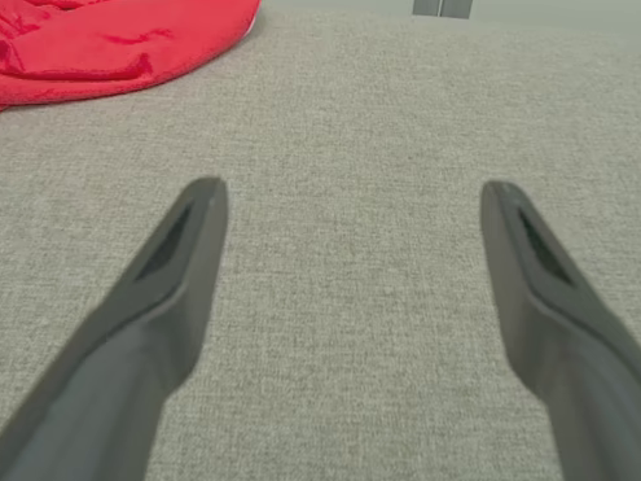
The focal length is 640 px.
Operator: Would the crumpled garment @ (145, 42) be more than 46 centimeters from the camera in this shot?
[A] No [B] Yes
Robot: A
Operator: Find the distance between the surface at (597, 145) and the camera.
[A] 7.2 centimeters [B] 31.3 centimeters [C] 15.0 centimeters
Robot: B
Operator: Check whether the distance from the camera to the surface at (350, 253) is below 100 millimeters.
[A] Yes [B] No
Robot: B
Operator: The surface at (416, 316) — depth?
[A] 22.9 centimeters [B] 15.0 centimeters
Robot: A
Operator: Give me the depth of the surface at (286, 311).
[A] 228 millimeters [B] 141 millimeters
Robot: A
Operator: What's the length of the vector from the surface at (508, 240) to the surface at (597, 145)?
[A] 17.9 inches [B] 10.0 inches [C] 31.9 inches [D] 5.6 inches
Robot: B
